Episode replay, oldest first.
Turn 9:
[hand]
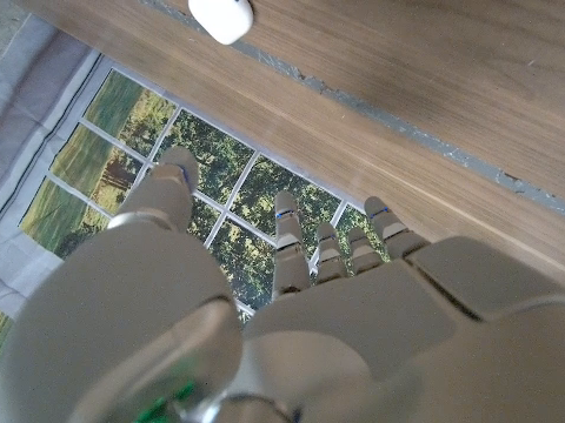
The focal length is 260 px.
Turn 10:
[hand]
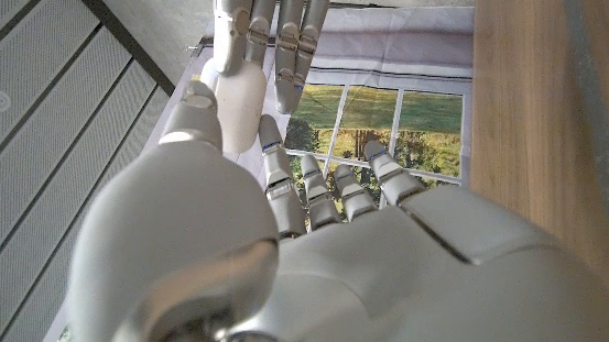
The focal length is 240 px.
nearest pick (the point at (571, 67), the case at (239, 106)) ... The case at (239, 106)
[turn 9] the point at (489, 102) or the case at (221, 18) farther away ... The case at (221, 18)
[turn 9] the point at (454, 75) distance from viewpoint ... 15.6 cm
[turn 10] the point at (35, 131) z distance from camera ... 99.4 cm
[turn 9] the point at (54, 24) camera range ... 63.7 cm
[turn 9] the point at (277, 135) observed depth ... 42.8 cm
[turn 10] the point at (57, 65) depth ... 102.8 cm
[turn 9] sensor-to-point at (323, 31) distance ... 18.8 cm
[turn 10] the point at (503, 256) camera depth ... 5.5 cm
